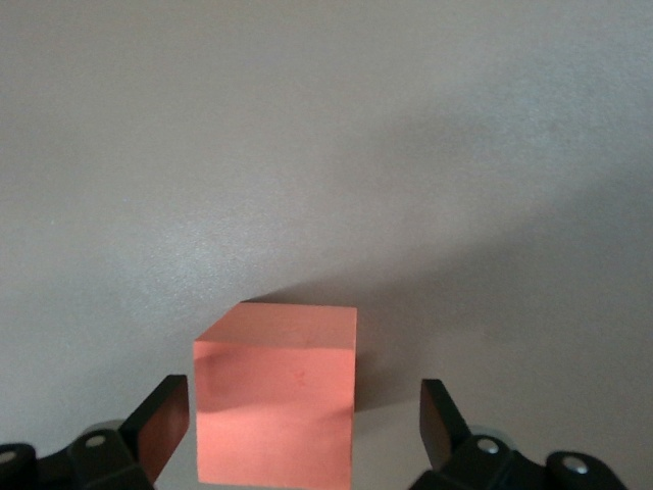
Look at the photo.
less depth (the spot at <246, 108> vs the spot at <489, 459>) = spot at <489, 459>
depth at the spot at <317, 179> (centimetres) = 19.7
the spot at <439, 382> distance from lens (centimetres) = 14.6
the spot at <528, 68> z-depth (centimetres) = 18.1
